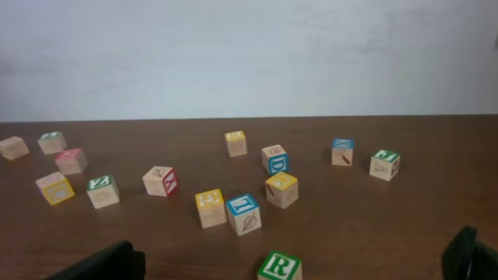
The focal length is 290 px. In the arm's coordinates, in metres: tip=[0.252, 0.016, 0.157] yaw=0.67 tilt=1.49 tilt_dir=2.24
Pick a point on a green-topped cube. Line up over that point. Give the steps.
Green-topped cube: pixel (281, 269)
Spot straight below the gripper: below the picture
Error right in the picture ≈ -0.008 m
Error up in the picture ≈ 0.107 m
Picture right, in the arm's axes = (cos(yaw), sin(yaw)) = (cos(0.67), sin(0.67)) = (0.784, 0.621)
Picture up, in the arm's axes = (-sin(yaw), cos(yaw)) = (-0.621, 0.784)
Move = error right · picture right + error up · picture up = -0.008 · (0.784, 0.621) + 0.107 · (-0.621, 0.784) = (-0.073, 0.079) m
New position = tip + move = (0.252, 0.016) + (-0.073, 0.079) = (0.179, 0.095) m
Distance to move = √((-0.073)² + 0.079²) = 0.108 m
Lined up to begin with (within 0.02 m)? 0.108 ≥ 0.02, so no
